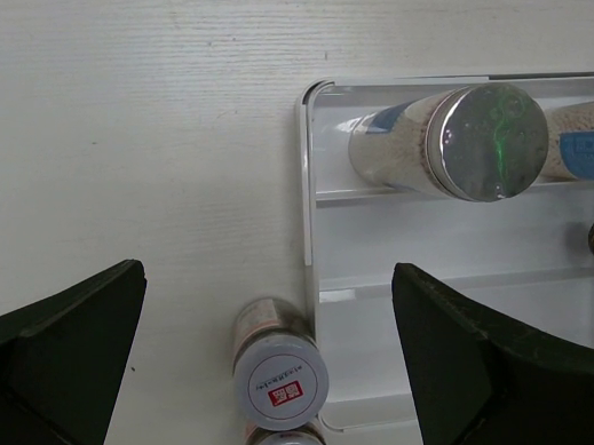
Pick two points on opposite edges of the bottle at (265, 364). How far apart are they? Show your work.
True size ≈ 5.7 cm
Edge pixels: (234, 364), (324, 364)
Size in the image = 324 - 234 = 90 px
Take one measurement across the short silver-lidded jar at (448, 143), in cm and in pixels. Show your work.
True size ≈ 5.1 cm
Edge pixels: (448, 92), (448, 196)
Size in the image = 196 - 92 = 104 px
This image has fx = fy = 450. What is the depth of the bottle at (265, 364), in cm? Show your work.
Depth = focal length · true size / size in the image = 450 · 5.7 / 90 = 28.5 cm
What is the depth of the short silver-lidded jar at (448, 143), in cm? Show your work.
Depth = focal length · true size / size in the image = 450 · 5.1 / 104 = 22.1 cm
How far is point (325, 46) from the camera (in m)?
0.352
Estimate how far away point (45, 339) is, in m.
0.090
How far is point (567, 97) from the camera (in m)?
0.374
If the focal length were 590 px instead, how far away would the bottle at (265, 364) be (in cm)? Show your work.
Depth = focal length · true size / size in the image = 590 · 5.7 / 90 = 37.4 cm
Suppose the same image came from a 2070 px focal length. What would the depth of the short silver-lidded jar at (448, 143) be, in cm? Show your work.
Depth = focal length · true size / size in the image = 2070 · 5.1 / 104 = 101.5 cm
